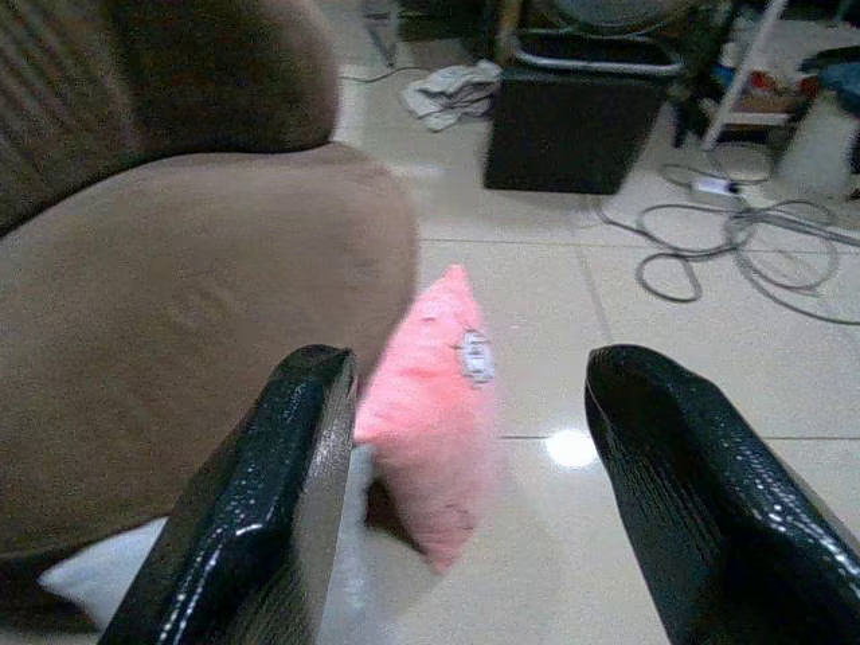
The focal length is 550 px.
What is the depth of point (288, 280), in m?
0.638
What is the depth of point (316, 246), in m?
0.687
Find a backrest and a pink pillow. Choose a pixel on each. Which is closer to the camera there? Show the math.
Backrest: at (114, 86), depth ≈ 76.7 cm
Pink pillow: at (427, 406), depth ≈ 60.7 cm
Depths: 60.7 < 76.7
Closer: pink pillow
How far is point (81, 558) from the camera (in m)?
0.443
